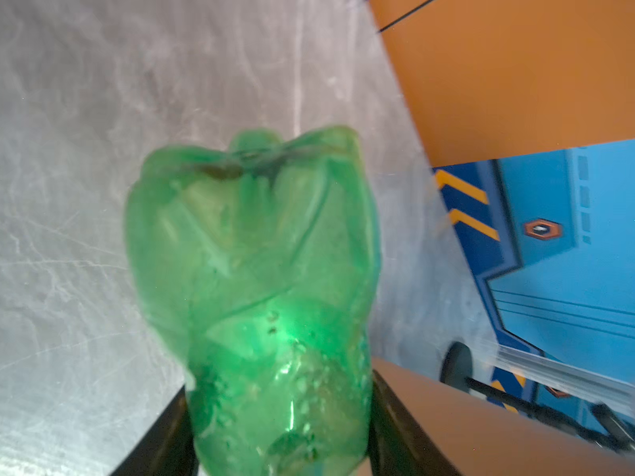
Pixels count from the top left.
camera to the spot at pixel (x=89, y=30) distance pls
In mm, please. 135
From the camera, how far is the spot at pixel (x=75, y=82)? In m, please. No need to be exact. 0.13
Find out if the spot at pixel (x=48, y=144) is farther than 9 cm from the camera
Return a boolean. true
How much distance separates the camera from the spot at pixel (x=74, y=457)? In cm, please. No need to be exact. 14
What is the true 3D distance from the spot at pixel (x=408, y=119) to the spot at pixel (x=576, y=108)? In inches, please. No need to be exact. 6
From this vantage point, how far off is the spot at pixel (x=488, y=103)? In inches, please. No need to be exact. 13
